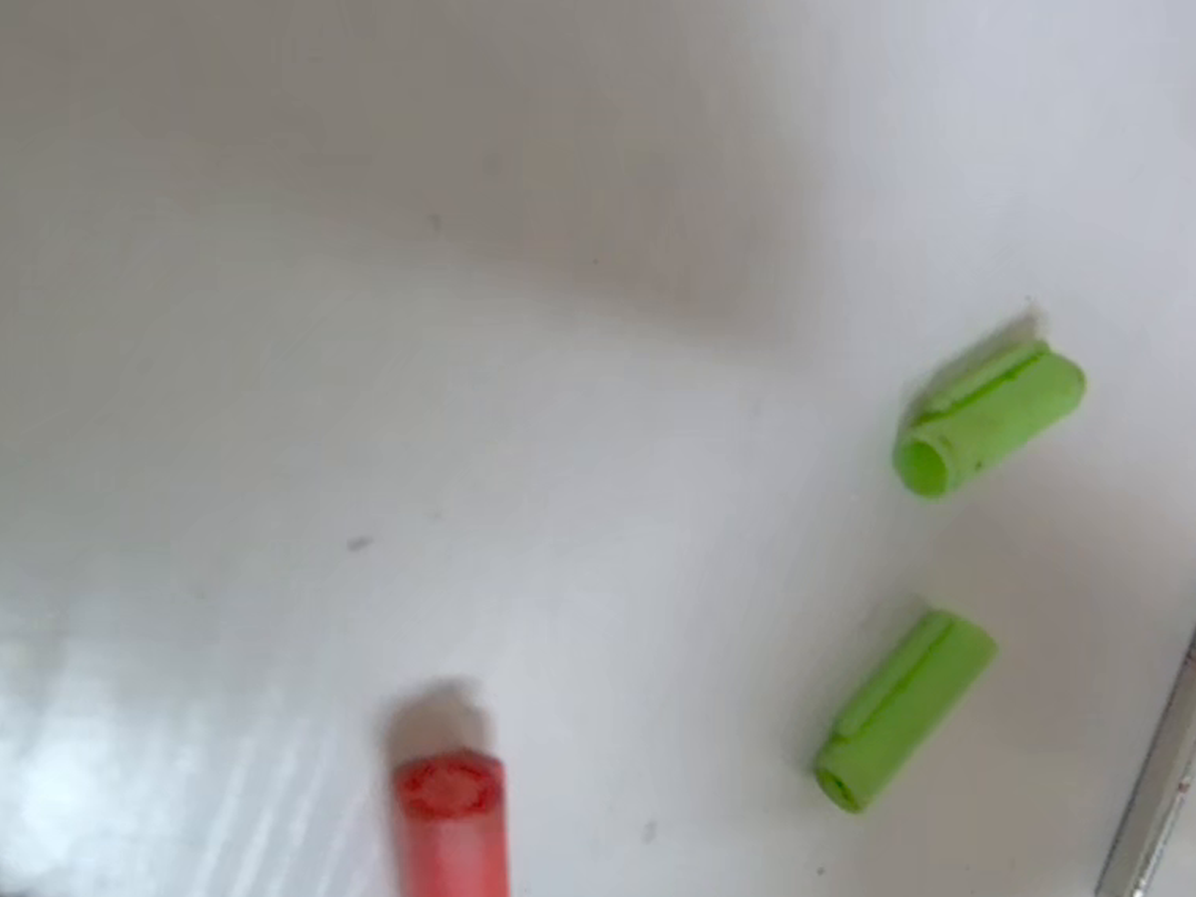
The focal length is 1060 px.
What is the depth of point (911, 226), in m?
0.147
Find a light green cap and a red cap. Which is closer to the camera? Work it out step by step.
Light green cap: at (902, 700), depth ≈ 18.4 cm
Red cap: at (451, 793), depth ≈ 11.2 cm
Depths: 11.2 < 18.4
Closer to the camera: red cap
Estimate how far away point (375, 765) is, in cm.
11.1
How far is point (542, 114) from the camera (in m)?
0.098
